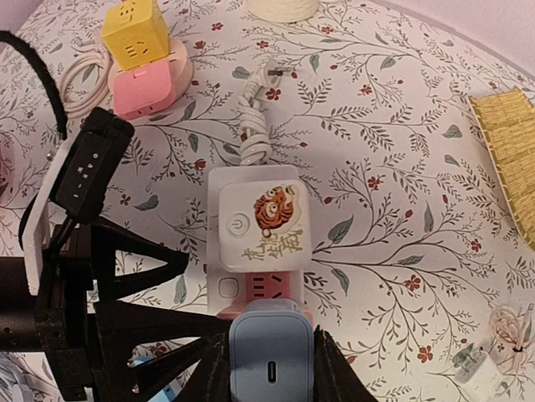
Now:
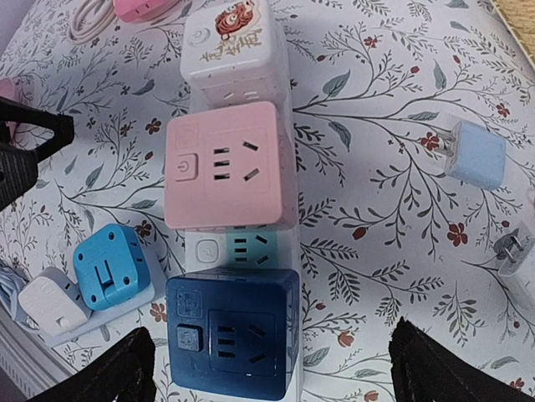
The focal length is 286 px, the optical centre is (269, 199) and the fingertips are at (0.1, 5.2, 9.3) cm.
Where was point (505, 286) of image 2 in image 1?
[458, 385]
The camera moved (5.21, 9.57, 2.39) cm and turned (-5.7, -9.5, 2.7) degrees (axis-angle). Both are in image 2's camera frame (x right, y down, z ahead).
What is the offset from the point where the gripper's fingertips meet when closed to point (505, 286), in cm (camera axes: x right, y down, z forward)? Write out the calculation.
Same point in image 1: (458, 385)
Lens distortion: too large to triangulate
Depth by eye ≈ 16.8 cm
Right of the camera ≈ 19.1 cm
Down from the camera ≈ 7.1 cm
Offset = (right, down, depth) - fingertips = (19.1, 7.1, 16.8) - (0.1, 5.2, 9.3) = (19.0, 1.9, 7.5) cm
Between the fingers? no
